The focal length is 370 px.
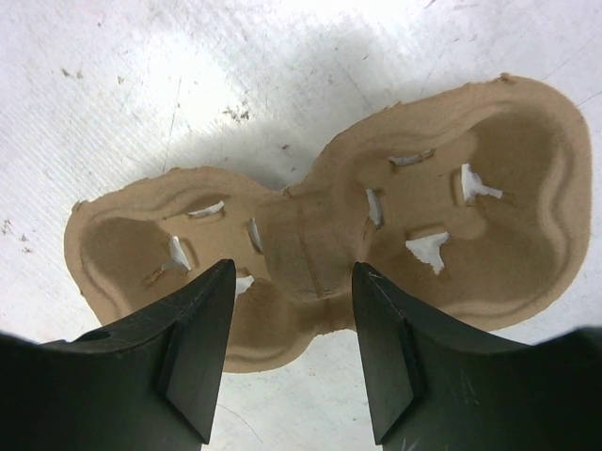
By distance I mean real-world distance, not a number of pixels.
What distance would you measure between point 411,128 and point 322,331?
9.2 cm

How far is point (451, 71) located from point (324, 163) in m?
0.077

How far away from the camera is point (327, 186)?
13.6cm

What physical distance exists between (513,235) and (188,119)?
15.5cm

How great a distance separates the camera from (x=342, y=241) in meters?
0.145

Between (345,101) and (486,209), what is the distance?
0.080 metres

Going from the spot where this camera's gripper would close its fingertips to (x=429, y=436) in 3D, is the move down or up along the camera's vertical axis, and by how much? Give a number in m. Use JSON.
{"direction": "down", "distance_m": 0.022}

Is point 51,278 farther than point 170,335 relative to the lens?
Yes

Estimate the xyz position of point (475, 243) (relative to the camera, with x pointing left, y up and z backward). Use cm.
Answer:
(-8.4, -0.9, -17.6)

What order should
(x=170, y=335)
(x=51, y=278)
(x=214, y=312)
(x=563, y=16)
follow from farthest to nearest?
(x=51, y=278) > (x=563, y=16) > (x=214, y=312) > (x=170, y=335)

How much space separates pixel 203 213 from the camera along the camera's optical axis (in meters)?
0.192

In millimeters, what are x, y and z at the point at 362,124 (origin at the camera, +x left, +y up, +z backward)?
(-21, 33, -122)

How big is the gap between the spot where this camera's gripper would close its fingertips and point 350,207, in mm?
35

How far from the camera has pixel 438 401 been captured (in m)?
0.061

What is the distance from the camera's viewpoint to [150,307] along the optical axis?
96mm

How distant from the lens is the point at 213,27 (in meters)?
0.158

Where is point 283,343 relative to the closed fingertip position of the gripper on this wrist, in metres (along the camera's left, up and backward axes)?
(0.004, -0.037, -0.022)

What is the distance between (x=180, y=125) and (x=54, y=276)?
0.129m

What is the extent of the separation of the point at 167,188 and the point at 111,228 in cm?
4.3

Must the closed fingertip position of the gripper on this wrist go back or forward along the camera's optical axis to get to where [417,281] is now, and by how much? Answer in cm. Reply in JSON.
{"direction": "forward", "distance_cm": 2.0}

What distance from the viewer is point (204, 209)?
0.629 ft

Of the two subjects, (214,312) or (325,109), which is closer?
(214,312)

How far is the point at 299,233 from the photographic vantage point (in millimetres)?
143

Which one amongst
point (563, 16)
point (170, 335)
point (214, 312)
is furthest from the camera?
point (563, 16)

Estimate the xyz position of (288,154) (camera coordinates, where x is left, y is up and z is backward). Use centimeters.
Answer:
(0.5, 3.4, -17.9)

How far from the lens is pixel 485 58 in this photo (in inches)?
6.08

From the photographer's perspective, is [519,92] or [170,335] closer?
[170,335]
